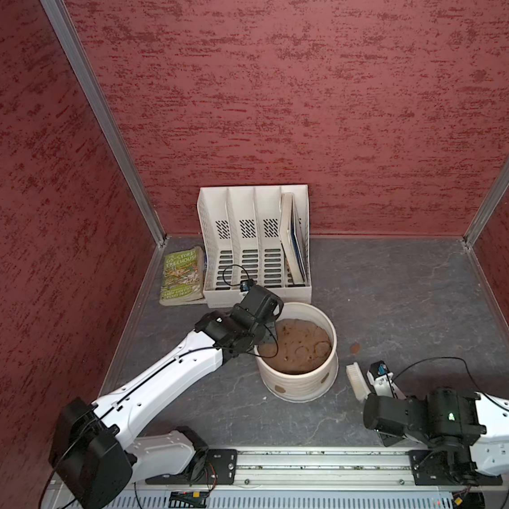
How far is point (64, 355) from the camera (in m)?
0.77
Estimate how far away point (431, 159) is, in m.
1.02
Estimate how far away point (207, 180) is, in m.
1.07
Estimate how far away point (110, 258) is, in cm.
95.6
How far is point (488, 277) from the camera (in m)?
1.18
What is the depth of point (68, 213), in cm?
78.5
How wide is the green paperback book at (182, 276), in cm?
13.8
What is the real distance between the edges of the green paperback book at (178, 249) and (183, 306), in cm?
21.9
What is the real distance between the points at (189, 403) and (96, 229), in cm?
53.5
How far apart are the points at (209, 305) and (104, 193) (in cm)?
44.0
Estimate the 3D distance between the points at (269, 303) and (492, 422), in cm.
40.0
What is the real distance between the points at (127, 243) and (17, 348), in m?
0.47
